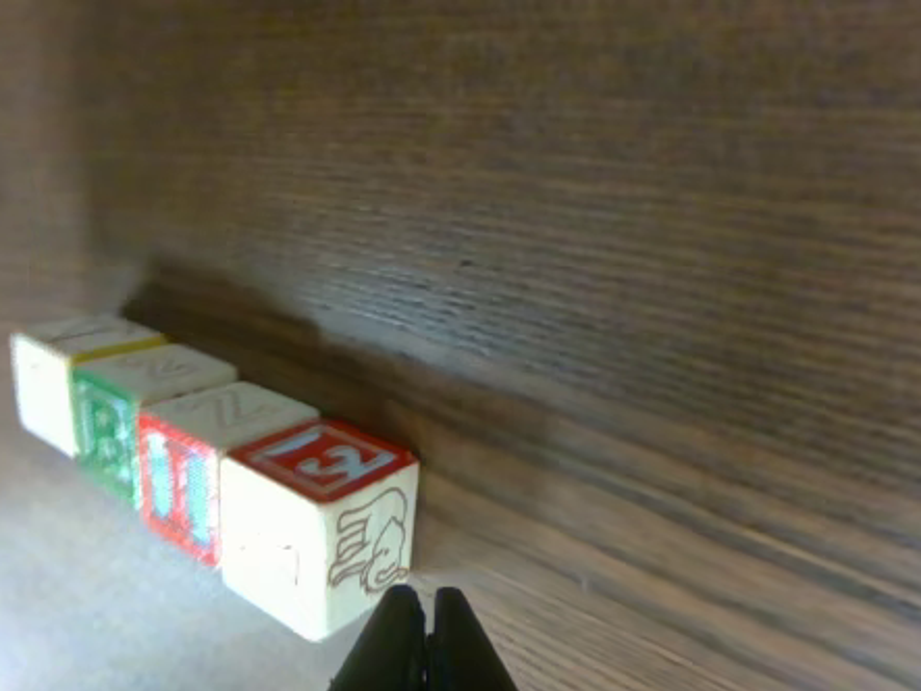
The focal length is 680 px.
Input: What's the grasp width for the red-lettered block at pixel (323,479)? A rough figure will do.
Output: I'd say 4 cm.
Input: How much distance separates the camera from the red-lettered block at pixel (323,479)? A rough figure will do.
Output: 13 cm, roughly.
